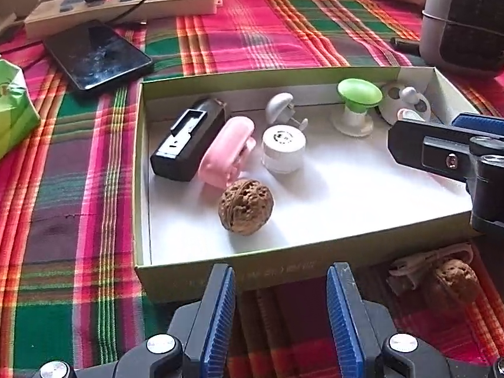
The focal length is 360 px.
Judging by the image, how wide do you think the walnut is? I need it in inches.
1.1 in
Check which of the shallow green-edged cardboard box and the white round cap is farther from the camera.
the white round cap
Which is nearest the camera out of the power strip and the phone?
the phone
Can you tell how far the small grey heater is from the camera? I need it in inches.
12.0 in
